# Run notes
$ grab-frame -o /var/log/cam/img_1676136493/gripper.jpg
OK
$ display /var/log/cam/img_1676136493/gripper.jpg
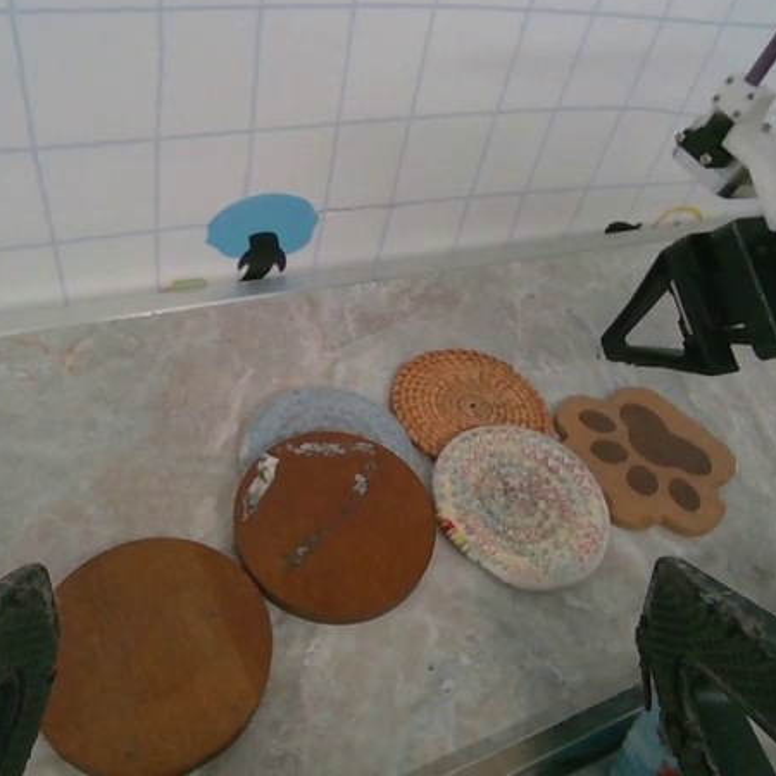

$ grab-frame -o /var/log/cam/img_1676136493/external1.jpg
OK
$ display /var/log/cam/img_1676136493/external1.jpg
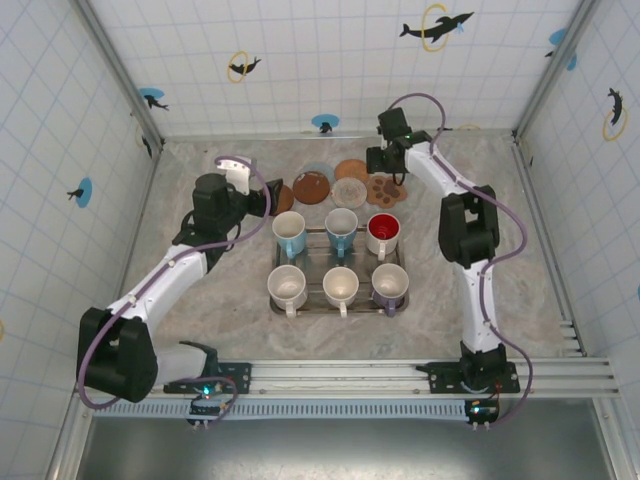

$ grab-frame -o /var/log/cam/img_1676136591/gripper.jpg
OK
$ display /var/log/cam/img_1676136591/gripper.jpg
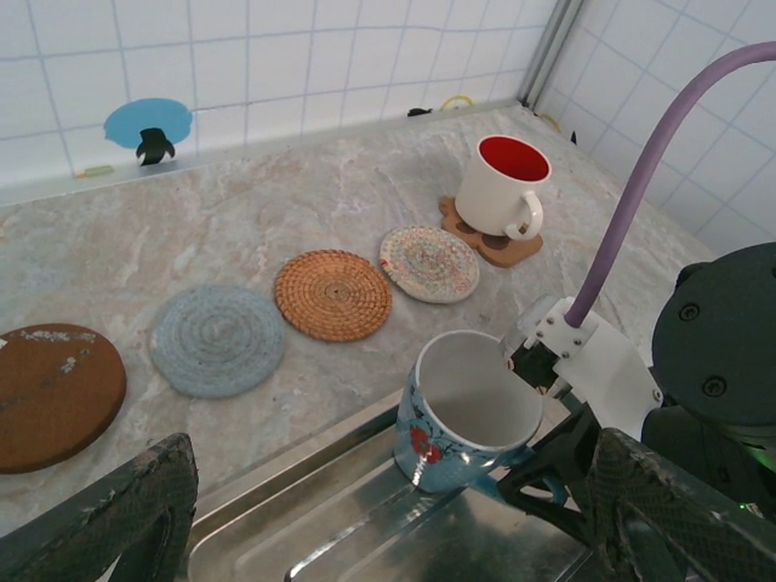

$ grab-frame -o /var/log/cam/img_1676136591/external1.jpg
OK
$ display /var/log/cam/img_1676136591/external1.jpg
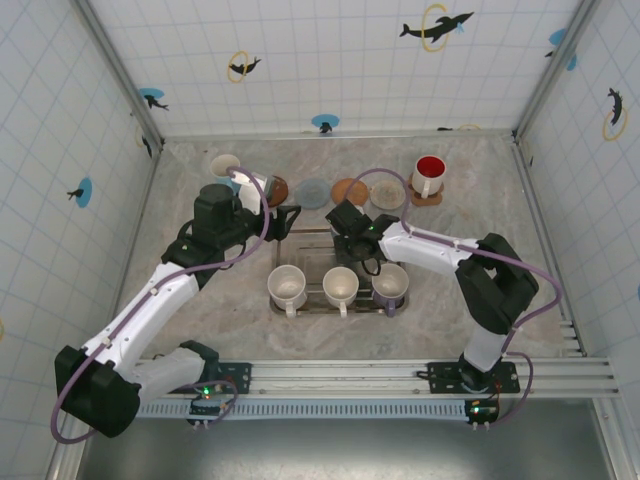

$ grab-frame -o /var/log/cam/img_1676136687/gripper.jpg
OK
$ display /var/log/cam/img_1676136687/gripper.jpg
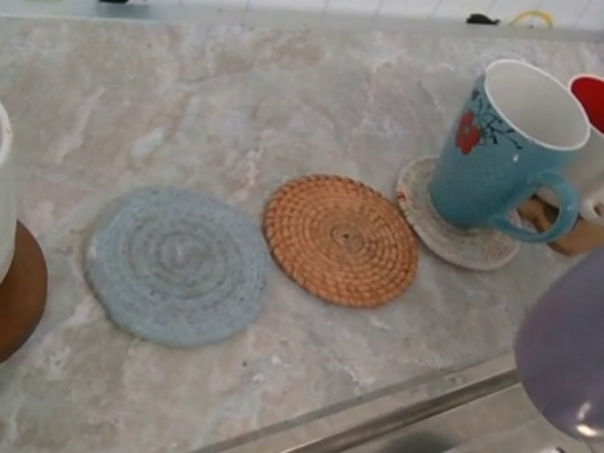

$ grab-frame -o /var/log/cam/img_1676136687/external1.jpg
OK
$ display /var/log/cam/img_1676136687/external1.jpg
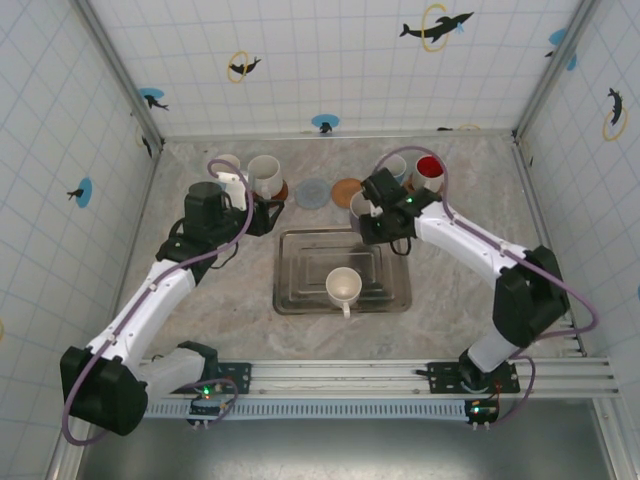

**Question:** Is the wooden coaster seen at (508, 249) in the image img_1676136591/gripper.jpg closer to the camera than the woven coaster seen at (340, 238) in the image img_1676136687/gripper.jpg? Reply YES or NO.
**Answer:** NO

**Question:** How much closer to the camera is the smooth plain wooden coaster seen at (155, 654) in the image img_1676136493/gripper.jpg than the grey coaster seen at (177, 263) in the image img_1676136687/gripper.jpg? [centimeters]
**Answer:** 7.0 centimeters

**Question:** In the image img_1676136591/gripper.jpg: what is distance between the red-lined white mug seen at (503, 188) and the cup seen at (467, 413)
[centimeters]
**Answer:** around 24.1 centimeters

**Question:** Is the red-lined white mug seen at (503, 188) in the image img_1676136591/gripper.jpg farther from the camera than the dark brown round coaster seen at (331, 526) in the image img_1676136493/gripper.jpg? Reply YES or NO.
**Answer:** YES

